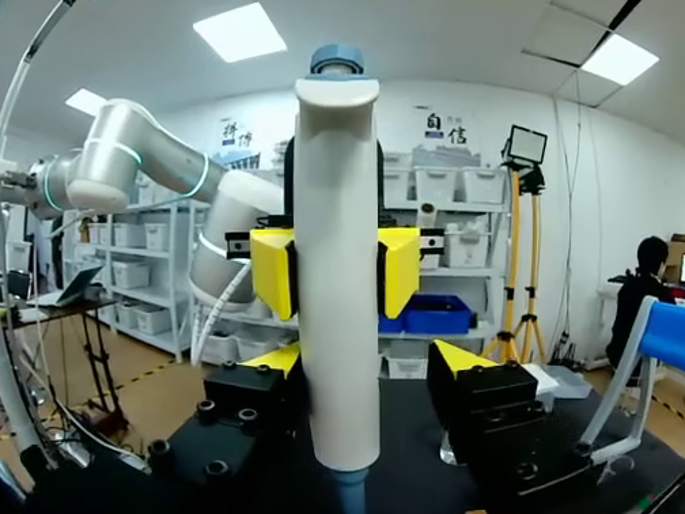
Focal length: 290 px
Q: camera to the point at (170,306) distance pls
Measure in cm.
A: 214.4 cm.
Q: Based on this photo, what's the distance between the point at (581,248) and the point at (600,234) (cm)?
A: 29.6 cm.
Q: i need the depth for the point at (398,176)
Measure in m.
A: 1.846 m.
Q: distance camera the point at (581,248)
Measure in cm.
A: 194.8 cm.
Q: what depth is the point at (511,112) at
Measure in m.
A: 2.047 m.
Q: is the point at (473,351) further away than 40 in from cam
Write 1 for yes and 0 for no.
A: 1
